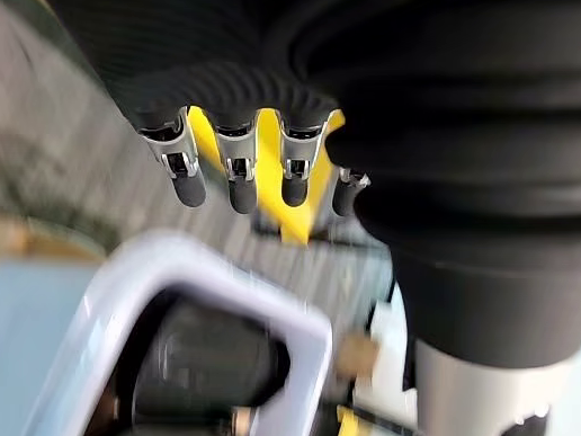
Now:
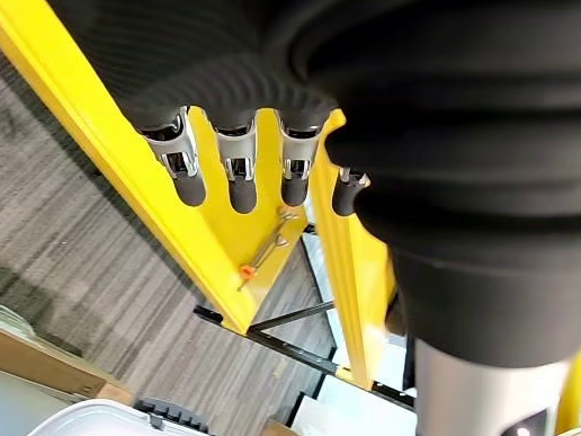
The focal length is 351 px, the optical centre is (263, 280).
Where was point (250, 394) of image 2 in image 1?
[323, 307]
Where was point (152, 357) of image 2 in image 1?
hidden
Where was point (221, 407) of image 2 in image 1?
hidden
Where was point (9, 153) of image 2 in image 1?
[34, 80]
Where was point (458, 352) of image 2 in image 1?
on the gripper
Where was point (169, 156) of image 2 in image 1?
on the gripper
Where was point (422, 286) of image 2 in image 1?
on the gripper
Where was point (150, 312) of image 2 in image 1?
[210, 234]
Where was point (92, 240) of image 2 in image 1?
[137, 164]
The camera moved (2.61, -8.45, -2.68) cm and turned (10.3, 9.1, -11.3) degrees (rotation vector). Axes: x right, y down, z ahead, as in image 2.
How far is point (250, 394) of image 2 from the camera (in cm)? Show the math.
Same point in image 1: (323, 307)
Lens distortion: small
Without the rotation = (323, 307) rotated by (-10.3, -9.1, 11.3) degrees = (255, 377)
Shift in y = 377 - 394 = -17 px
Pixels from centre = 377 - 280 = 97 px
Depth = (focal length * move down - pixels from centre * move ahead) / shift = (351 * (-8.45) - 97 * (-2.68)) / (-17) = (-2965.95 - (-259.96)) / (-17) = -2705.99 / (-17) = 159.2 cm
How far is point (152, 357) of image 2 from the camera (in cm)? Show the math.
Same point in image 1: hidden, so can't triangulate
Estimated depth ~ 99.4 cm
